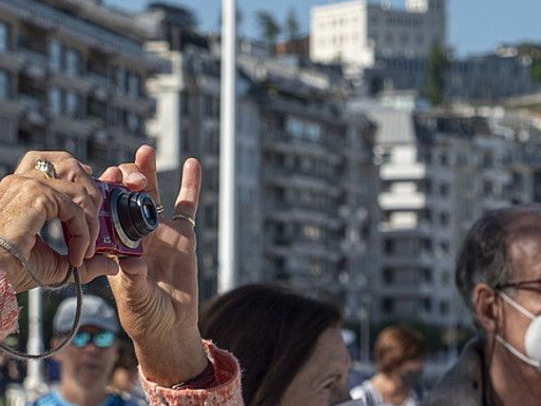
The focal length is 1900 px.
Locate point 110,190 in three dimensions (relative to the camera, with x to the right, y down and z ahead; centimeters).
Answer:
(-18, -1, 217)

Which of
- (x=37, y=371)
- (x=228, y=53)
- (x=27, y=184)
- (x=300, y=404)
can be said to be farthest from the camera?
(x=37, y=371)

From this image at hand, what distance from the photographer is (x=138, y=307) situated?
7.81 feet

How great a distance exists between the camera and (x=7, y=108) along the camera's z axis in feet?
259

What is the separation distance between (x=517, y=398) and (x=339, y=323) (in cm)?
59

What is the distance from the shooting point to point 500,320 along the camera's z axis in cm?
425

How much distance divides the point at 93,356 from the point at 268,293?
2984 mm

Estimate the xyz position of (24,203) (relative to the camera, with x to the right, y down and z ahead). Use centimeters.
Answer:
(-27, 0, 207)

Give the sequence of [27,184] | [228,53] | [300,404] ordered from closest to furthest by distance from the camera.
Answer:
[27,184] < [300,404] < [228,53]

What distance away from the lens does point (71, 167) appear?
2.15 meters

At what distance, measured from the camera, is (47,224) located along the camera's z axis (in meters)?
2.13

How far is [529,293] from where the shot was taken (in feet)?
13.9

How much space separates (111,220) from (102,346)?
4515mm

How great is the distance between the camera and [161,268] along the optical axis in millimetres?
2470

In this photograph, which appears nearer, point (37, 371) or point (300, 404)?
point (300, 404)

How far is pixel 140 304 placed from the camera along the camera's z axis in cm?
238

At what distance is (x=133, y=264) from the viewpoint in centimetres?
229

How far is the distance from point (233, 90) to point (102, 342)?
292 inches

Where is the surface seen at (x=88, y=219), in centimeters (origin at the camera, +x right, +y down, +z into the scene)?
(-20, 2, 211)

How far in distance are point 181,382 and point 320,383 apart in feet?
4.15

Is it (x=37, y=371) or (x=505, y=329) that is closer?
(x=505, y=329)

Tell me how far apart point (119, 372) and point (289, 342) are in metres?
5.49
